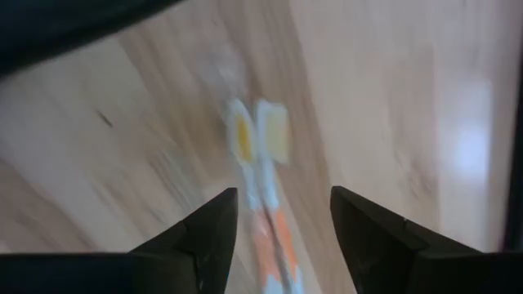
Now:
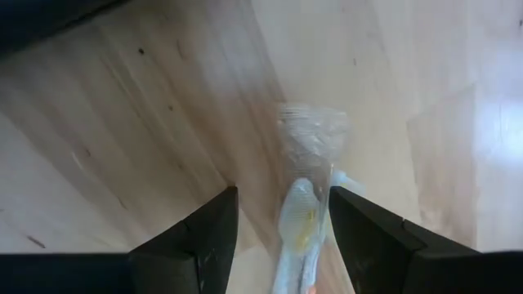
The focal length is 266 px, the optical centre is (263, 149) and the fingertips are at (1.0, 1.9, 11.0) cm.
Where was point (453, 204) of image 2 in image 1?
[420, 152]
